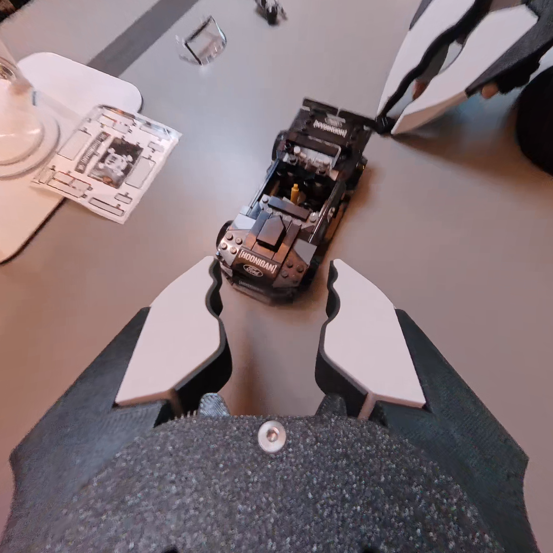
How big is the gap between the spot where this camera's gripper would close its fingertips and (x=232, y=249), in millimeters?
37

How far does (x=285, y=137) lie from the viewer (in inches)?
7.27

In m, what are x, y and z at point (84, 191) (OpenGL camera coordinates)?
(-0.175, 0.078, -0.212)

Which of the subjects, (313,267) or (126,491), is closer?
(126,491)

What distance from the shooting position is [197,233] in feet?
0.67

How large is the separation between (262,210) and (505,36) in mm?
192

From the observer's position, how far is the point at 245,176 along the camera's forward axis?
0.711 feet

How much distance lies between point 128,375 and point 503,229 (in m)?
0.27

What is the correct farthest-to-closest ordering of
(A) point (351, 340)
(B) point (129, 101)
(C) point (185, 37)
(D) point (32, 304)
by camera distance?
(C) point (185, 37) > (B) point (129, 101) > (D) point (32, 304) > (A) point (351, 340)

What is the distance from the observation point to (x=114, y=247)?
20.2 centimetres

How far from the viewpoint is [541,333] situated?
0.17m

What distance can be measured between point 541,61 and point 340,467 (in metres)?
0.41

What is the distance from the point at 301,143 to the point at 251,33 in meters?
0.20

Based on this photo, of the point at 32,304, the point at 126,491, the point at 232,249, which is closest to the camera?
the point at 126,491

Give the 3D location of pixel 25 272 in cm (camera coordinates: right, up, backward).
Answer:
(-21.5, 0.3, -19.9)

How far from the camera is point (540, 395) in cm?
15.6

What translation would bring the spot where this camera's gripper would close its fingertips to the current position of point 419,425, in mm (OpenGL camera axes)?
(35, -45, 88)

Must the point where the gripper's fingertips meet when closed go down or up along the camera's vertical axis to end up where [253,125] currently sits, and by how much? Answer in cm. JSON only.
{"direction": "up", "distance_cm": 14.2}

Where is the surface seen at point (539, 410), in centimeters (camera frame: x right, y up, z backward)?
(17.4, -8.9, -15.4)

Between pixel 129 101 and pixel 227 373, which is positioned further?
pixel 129 101

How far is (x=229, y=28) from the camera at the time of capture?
0.27m

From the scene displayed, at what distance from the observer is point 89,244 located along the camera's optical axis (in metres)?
0.20

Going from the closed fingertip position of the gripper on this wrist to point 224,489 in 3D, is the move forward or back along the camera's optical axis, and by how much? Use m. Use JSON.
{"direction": "back", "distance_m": 0.102}

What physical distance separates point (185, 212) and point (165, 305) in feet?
0.47

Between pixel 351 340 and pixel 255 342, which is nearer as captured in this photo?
pixel 351 340

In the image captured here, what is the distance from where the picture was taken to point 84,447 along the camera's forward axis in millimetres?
50
